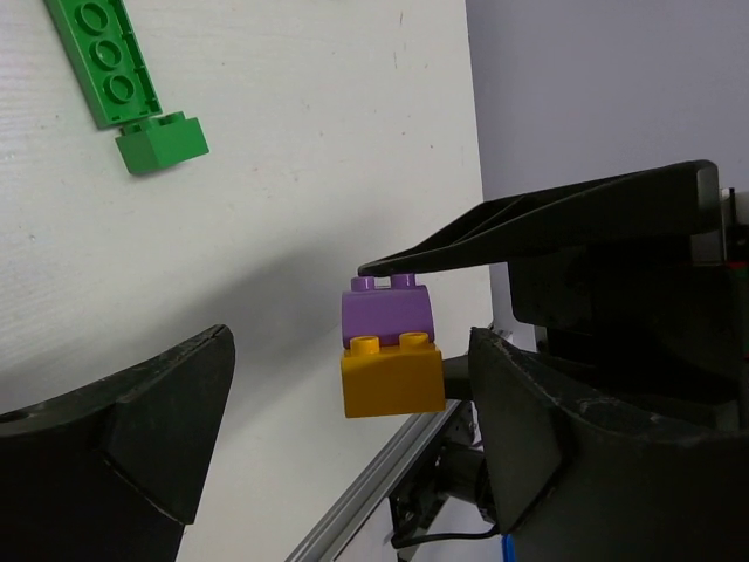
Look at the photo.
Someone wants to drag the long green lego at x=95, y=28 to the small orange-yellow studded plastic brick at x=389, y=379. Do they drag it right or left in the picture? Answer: right
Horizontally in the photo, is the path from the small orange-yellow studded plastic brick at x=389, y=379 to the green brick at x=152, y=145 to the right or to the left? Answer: left
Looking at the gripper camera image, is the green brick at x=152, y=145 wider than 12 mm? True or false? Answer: true
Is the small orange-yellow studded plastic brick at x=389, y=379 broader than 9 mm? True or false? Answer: true
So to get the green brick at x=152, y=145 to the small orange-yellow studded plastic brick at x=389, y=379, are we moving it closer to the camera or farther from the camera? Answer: closer
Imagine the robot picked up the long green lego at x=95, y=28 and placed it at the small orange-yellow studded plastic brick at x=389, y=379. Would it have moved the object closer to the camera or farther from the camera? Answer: closer
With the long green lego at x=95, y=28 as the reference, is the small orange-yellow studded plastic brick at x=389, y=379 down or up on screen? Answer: down
